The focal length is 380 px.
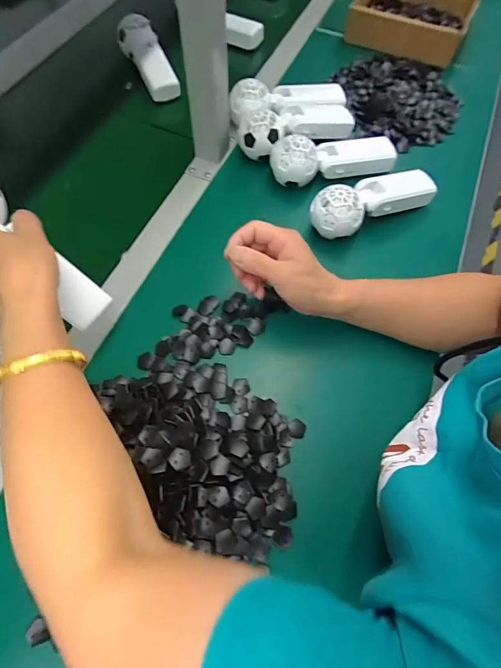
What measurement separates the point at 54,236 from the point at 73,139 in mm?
239

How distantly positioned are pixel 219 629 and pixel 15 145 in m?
0.818

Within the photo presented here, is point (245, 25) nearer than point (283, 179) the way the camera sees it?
No

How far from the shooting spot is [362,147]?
1.710 ft

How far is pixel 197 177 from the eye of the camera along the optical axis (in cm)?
52.9

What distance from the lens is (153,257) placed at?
0.481 meters

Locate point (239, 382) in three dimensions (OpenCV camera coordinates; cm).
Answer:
(-1.2, 5.1, 39.6)

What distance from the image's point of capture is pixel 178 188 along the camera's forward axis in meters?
0.511

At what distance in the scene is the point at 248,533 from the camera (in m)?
0.330

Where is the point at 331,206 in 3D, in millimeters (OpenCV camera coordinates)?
(96, -151, 446)

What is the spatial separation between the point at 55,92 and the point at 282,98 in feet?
1.340

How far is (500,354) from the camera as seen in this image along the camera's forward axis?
26.8cm

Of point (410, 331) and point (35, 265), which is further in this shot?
point (410, 331)

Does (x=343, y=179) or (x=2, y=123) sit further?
(x=2, y=123)

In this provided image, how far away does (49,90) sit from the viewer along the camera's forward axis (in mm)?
653

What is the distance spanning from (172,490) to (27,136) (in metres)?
0.700

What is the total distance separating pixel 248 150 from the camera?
1.712 feet

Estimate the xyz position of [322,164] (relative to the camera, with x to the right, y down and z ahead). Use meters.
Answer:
(0.096, -0.226, 0.502)

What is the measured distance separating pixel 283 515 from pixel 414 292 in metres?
0.251

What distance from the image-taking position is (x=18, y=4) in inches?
40.51

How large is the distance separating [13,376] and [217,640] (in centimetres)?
18.5

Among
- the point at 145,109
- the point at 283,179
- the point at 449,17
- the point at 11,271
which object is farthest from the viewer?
the point at 449,17

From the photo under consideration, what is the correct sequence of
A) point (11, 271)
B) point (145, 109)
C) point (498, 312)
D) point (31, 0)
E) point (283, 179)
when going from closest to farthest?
point (11, 271) → point (498, 312) → point (283, 179) → point (145, 109) → point (31, 0)
